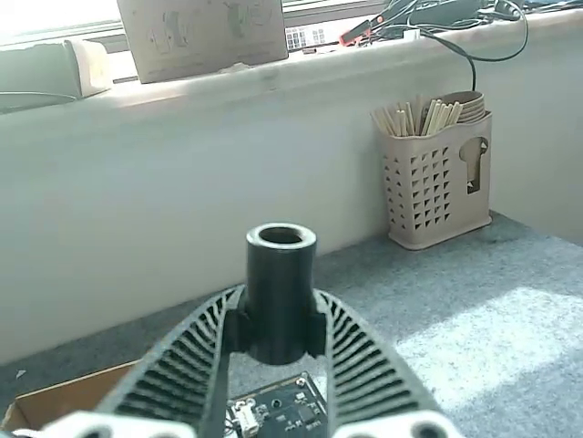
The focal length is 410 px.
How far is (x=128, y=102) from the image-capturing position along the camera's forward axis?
1.398ft

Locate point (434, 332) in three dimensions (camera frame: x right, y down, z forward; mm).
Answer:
(135, 114, 416)

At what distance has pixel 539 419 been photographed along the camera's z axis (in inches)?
12.30

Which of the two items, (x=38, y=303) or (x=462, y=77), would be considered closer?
(x=38, y=303)

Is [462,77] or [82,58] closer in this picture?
[82,58]

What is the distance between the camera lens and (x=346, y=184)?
1.916ft

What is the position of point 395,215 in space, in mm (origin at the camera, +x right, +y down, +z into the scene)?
(134, -6, 584)

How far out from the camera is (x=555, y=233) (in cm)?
75.0

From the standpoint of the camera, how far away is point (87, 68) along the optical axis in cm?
40.3

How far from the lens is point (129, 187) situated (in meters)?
0.477

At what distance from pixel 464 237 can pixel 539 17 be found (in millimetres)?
330

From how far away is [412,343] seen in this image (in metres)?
0.408

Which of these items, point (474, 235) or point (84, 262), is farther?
point (474, 235)

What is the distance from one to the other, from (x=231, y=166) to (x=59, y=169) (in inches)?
7.36

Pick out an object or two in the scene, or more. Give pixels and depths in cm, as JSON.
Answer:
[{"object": "black sleeve", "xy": [281, 265], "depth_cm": 10.0}]

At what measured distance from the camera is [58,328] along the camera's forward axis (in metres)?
0.499

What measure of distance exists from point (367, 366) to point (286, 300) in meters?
0.026

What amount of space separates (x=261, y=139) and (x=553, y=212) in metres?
0.547
